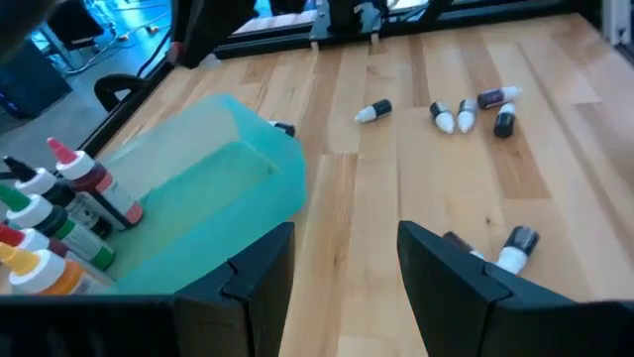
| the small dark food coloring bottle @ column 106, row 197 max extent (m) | 0.116 |
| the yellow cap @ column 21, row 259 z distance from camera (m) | 0.211 |
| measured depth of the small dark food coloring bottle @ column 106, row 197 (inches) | 12.8 |
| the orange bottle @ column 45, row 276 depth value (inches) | 8.5 |
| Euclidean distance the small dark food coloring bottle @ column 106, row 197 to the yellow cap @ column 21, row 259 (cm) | 12.0 |
